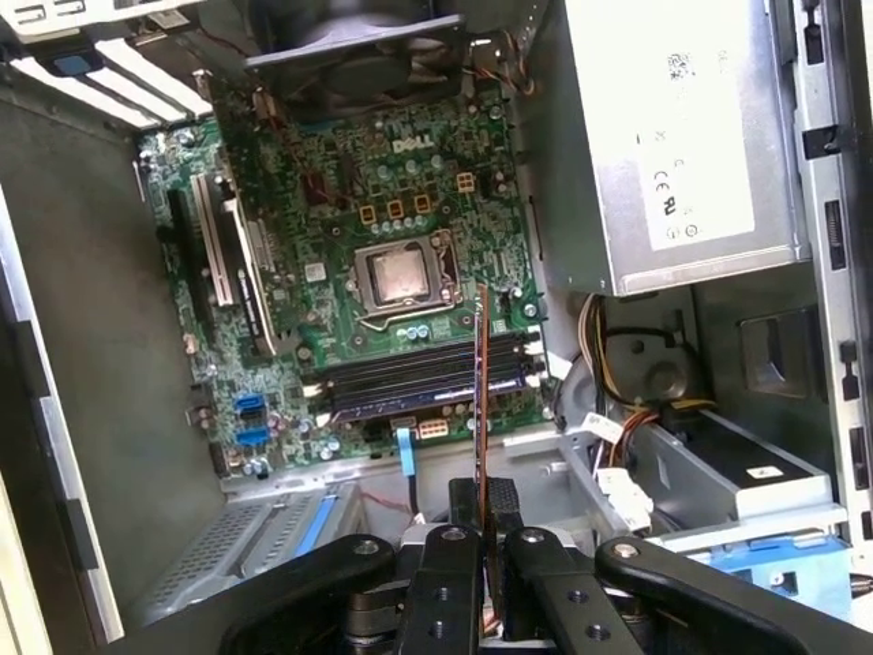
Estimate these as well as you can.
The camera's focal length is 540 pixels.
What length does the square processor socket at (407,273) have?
2.7 in
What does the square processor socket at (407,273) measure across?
1.8 in
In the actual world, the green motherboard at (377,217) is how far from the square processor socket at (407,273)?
1.7 in
